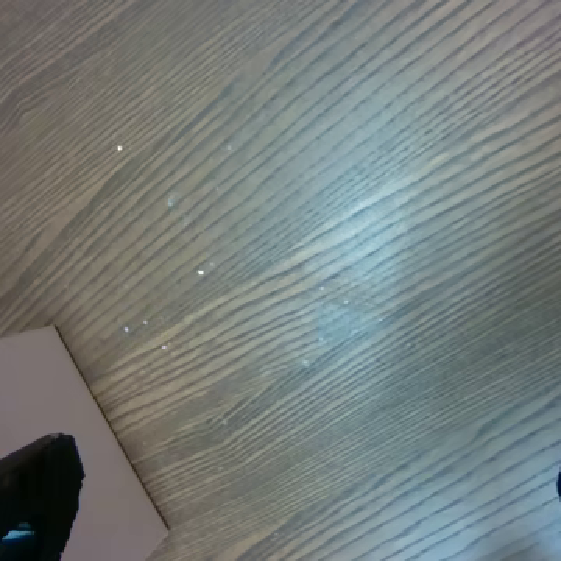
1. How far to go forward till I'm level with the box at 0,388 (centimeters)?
19.1
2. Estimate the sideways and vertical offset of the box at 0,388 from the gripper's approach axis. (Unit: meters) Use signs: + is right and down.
(-0.203, 0.128)
